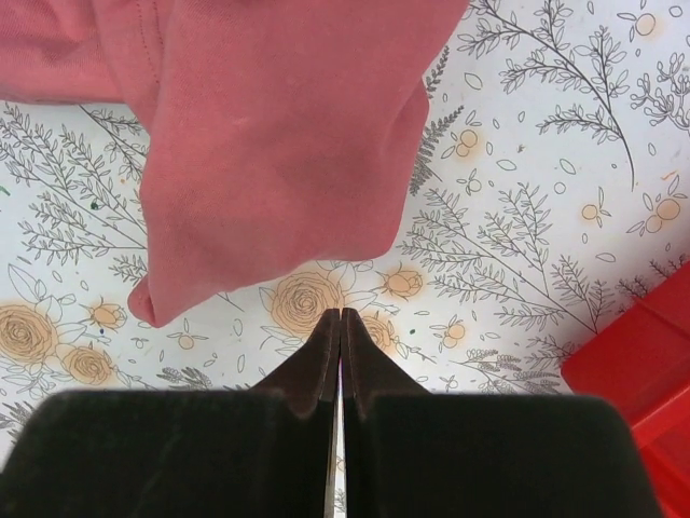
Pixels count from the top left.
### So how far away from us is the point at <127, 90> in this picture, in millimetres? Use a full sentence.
The camera sees the point at <127, 90> at a depth of 156 mm.

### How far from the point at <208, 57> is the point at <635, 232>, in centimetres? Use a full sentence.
The actual distance between the point at <635, 232> and the point at <208, 57> is close to 22.9 cm.

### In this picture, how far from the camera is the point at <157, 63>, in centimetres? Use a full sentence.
The range from the camera to the point at <157, 63> is 15.3 cm.

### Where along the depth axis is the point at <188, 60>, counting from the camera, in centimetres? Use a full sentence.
Seen from the camera, the point at <188, 60> lies at a depth of 13.9 cm.

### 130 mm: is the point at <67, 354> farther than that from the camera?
yes

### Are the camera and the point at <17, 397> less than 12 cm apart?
no

